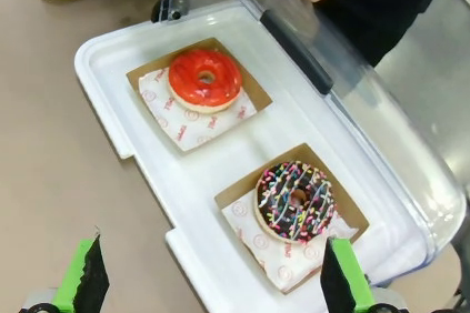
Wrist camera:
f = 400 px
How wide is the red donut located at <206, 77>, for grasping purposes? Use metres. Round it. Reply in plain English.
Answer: Side to side, the width of the red donut located at <206, 77> is about 0.09 meters.
